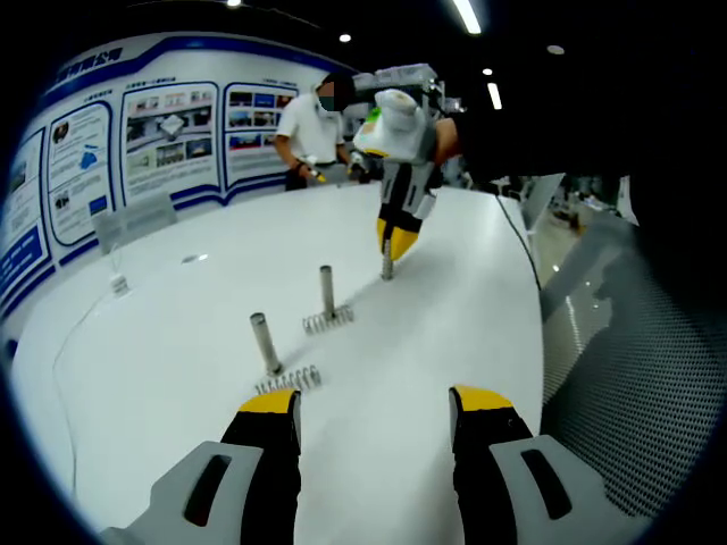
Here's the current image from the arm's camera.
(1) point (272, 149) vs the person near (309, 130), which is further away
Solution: Probably point (272, 149).
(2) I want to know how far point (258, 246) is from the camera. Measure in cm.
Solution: It's 45.4 cm away.
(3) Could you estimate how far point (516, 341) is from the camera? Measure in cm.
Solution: That's 21.8 cm.
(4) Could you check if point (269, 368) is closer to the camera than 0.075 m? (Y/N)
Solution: N.
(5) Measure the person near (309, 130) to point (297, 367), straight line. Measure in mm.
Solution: That's roughly 1478 mm.
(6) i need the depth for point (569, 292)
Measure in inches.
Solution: 9.8 in.
